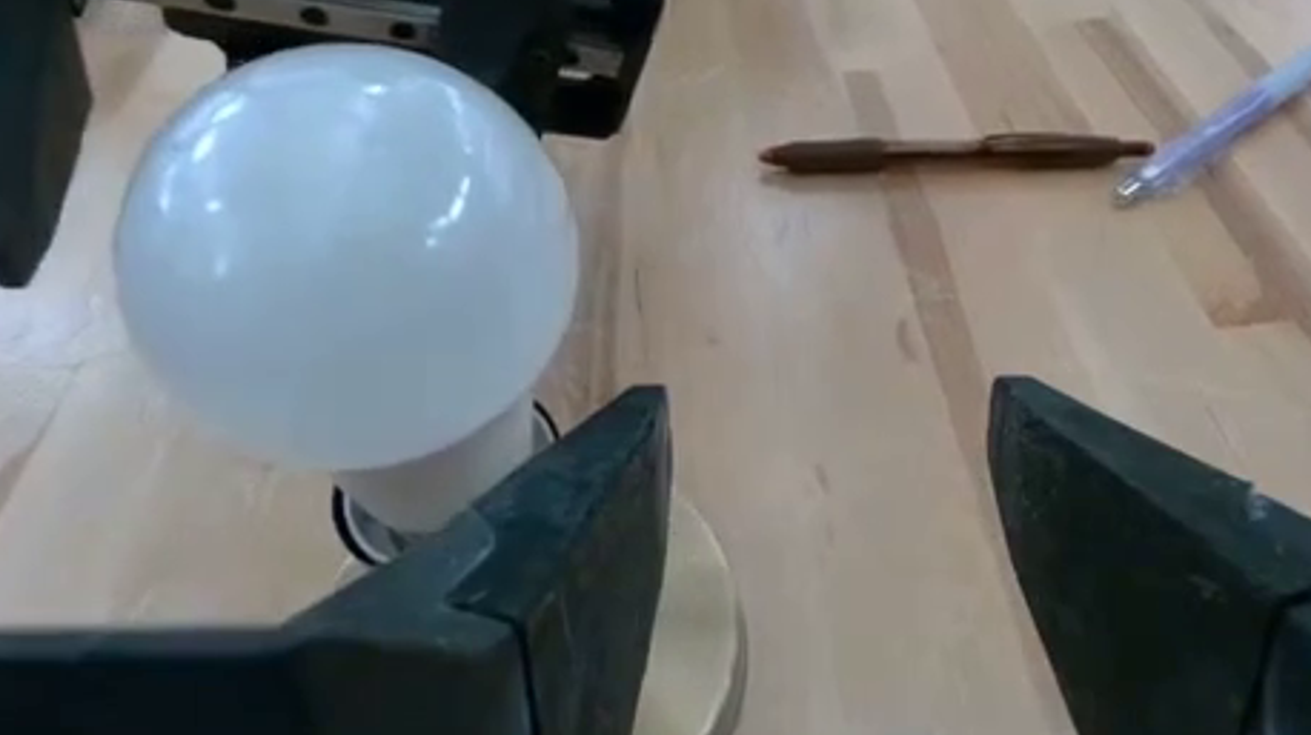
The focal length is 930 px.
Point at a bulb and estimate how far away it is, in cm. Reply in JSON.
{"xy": [347, 255], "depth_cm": 11.2}
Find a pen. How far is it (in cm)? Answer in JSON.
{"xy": [1229, 127], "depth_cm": 33.9}
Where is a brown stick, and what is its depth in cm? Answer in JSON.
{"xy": [946, 153], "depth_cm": 34.0}
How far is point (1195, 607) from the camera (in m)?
0.066
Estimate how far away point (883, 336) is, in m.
0.283
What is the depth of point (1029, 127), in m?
0.354
